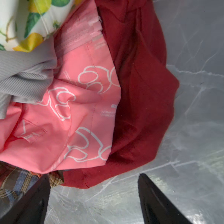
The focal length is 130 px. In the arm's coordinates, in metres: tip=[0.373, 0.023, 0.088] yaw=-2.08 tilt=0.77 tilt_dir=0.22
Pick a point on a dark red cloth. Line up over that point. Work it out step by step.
Dark red cloth: pixel (141, 96)
Spot straight below the gripper: (122, 158)
Gap right in the picture: about 0.029 m
Gap up in the picture: about 0.062 m
Picture right, in the arm's axes = (cos(yaw), sin(yaw)) = (cos(-2.08), sin(-2.08)) = (-0.487, -0.873)
Picture up, in the arm's axes = (-sin(yaw), cos(yaw)) = (0.873, -0.487)
Move = gap right * picture right + gap up * picture up = 0.029 * (-0.487, -0.873) + 0.062 * (0.873, -0.487) = (0.040, -0.056) m
Target = tip + move = (0.373, 0.023) + (0.040, -0.056) = (0.413, -0.033) m
Length of the move = sqrt(0.040^2 + (-0.056)^2) = 0.069 m
Lined up before moving (within 0.02 m)? 0.069 >= 0.02, so no
